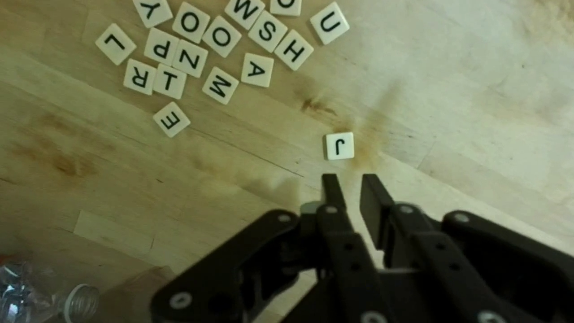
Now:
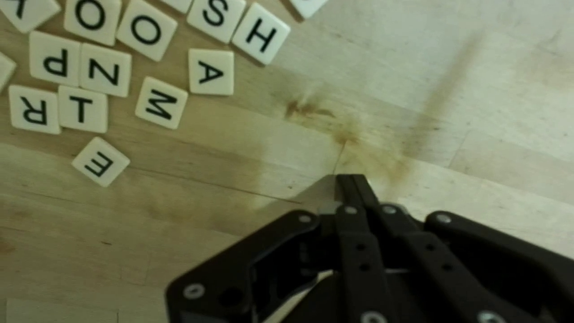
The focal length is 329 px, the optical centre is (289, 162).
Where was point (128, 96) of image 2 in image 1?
[200, 77]
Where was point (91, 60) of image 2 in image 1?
[183, 50]
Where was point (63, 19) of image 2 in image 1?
[172, 23]
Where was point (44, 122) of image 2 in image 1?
[143, 85]
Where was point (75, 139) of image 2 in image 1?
[159, 100]
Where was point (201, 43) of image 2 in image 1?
[254, 50]
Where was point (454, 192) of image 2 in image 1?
[420, 190]
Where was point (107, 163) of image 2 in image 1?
[175, 120]
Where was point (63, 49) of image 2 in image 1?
[168, 41]
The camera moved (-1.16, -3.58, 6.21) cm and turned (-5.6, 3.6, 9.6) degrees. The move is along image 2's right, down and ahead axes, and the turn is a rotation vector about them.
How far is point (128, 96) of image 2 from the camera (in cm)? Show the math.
Match in image 1: (200, 77)
Lens distortion: small
With the camera's turn undone = (200, 77) rotated by (5.6, -3.6, -9.6) degrees = (158, 59)
Parallax in y = 59 - 96 = -37 px
Pixels from centre = 59 - 162 = -103 px
Depth = (focal length * move down - pixels from centre * move ahead) / parallax = (329 * (-3.58) - (-103) * 6.21) / (-37) = (-1177.82 - (-639.63)) / (-37) = -538.19 / (-37) = 14.5 cm
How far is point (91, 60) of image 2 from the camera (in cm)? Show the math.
Match in image 1: (183, 50)
Lens distortion: small
With the camera's turn undone = (183, 50) rotated by (5.6, -3.6, -9.6) degrees = (134, 32)
Parallax in x = 134 - 91 = 43 px
Pixels from centre = 134 - 289 = -155 px
Depth = (focal length * move right - pixels from centre * move ahead) / parallax = (329 * (-1.16) - (-155) * 6.21) / 43 = (-381.64 - (-962.55)) / 43 = 580.91 / 43 = 13.5 cm
